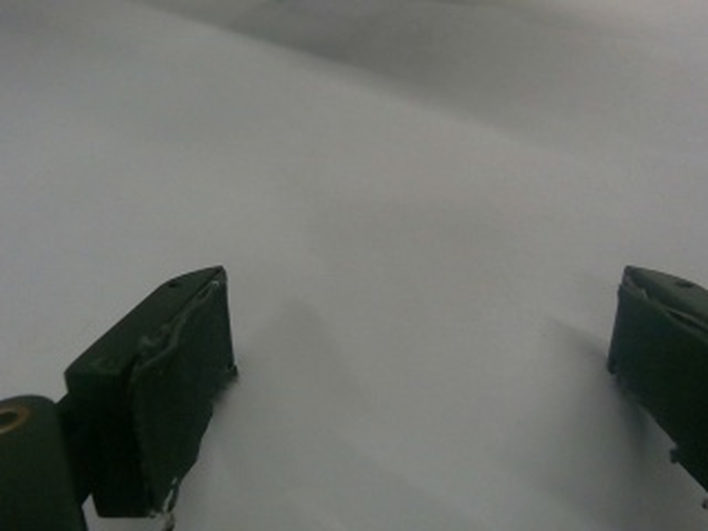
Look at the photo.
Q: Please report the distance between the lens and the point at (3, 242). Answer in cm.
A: About 13.1 centimetres.
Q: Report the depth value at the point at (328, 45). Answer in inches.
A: The camera is 7.4 inches from the point at (328, 45).
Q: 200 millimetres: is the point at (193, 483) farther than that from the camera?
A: No
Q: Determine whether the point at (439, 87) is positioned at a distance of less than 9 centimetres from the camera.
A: No
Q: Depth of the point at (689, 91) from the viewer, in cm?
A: Its depth is about 15.9 centimetres.
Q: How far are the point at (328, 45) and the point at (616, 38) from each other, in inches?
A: Approximately 4.4 inches.
